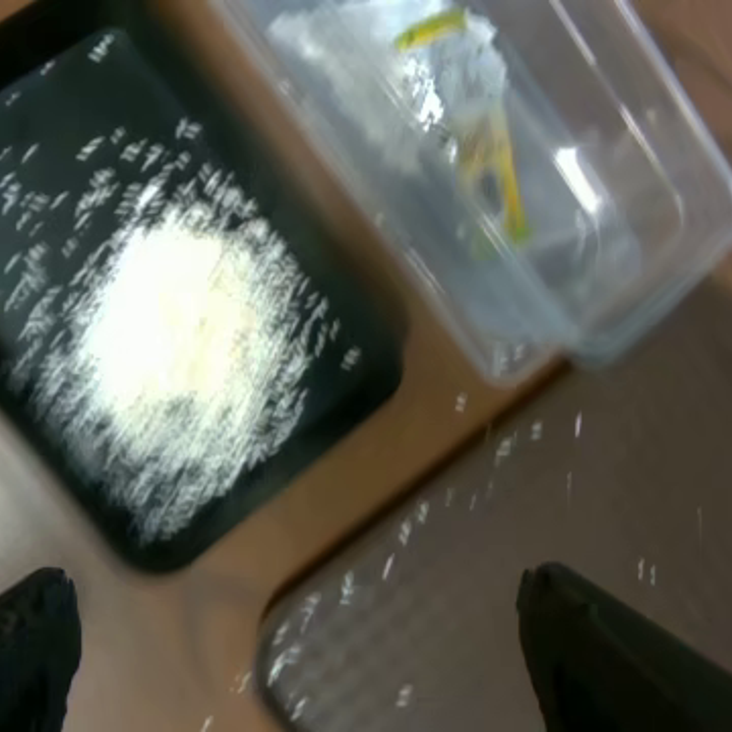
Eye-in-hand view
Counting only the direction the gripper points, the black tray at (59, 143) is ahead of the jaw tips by 307 millimeters.
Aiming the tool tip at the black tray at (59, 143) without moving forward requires 129 millimeters to the left and 24 millimeters up.
